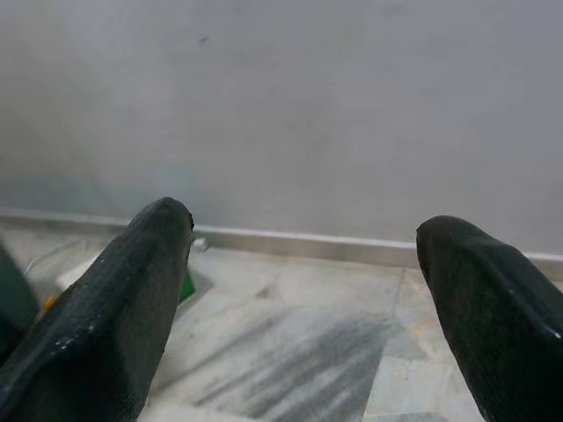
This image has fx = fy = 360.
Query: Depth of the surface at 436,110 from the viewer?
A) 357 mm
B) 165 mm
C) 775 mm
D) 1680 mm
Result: C
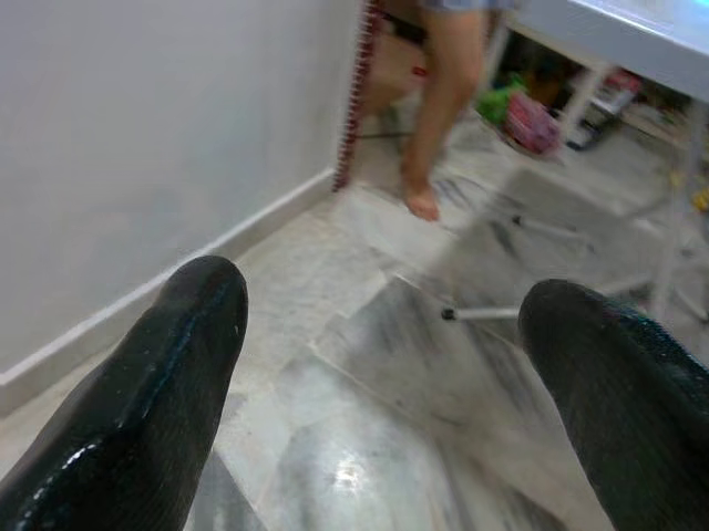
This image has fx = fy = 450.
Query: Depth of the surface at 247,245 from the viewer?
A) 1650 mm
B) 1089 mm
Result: B
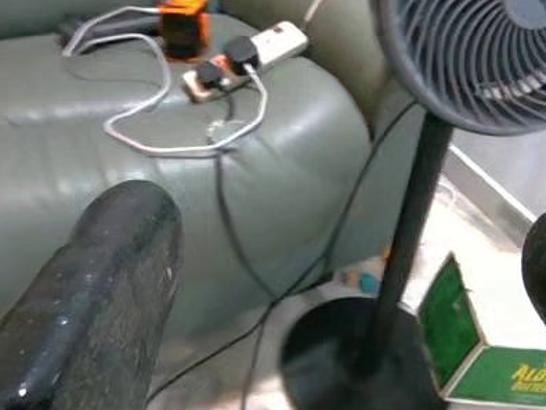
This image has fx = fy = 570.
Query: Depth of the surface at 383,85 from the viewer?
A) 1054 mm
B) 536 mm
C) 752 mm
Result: C
